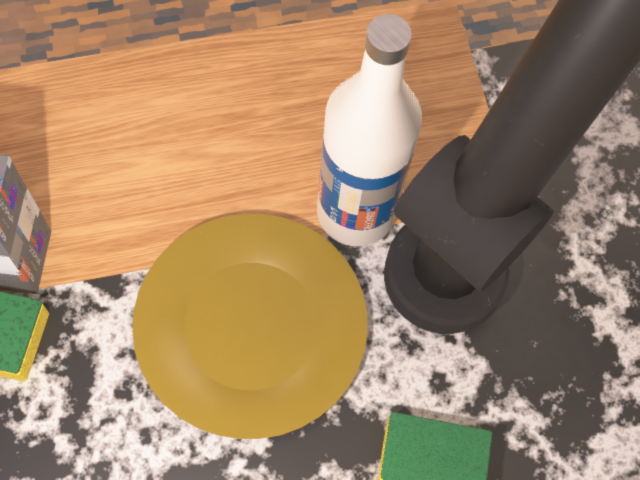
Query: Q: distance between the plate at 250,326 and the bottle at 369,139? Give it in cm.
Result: 23.7 cm
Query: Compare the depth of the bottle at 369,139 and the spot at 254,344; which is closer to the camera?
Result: the bottle at 369,139
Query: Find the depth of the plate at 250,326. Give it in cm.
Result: 90.0 cm
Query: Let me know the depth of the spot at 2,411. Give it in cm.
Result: 86.7 cm
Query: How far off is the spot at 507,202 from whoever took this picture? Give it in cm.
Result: 72.6 cm
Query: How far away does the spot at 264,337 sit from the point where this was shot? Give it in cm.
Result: 89.7 cm
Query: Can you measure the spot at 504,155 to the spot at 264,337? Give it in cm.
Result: 30.6 cm
